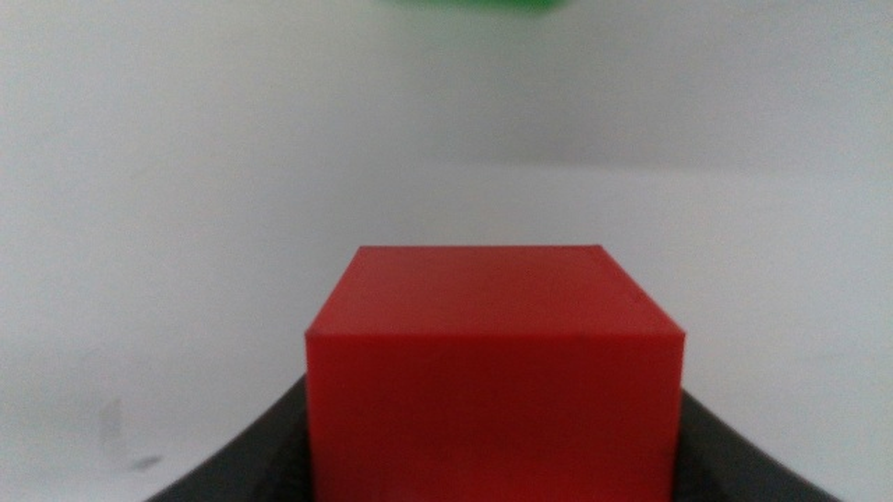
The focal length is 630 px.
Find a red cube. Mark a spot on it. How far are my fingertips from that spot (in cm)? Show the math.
Where the fingertips would meet: at (481, 417), depth ≈ 11.9 cm
Red cube: at (497, 370), depth ≈ 9.2 cm
Ahead = object depth - fingertip depth = 9.2 - 11.9 = -2.7 cm
Right of the fingertips ≈ 0.1 cm
Down from the fingertips ≈ -1.4 cm
Total distance = √(ahead² + right² + down²) = √((-2.7)² + 0.1² + (-1.4)²) = 3.0 cm
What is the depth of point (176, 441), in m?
0.214
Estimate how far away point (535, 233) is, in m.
0.198
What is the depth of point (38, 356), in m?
0.208
